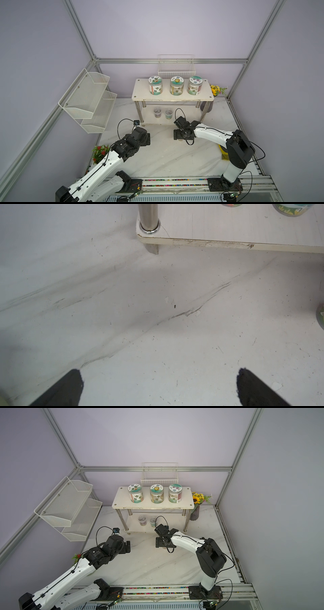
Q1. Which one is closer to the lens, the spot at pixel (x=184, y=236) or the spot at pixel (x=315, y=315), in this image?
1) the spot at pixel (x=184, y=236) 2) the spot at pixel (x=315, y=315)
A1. 1) the spot at pixel (x=184, y=236)

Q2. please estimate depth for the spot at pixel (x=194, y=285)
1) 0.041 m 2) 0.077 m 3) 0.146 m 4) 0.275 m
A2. 4) 0.275 m

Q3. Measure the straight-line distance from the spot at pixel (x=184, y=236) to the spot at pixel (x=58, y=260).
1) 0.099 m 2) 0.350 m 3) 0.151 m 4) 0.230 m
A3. 4) 0.230 m

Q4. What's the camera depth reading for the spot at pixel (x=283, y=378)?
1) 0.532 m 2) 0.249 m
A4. 2) 0.249 m

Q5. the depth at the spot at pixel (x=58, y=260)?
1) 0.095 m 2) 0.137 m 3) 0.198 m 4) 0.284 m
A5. 4) 0.284 m

